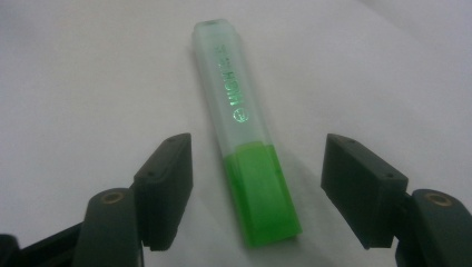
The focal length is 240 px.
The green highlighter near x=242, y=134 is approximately 23mm in width.
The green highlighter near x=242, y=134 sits 109mm from the camera.
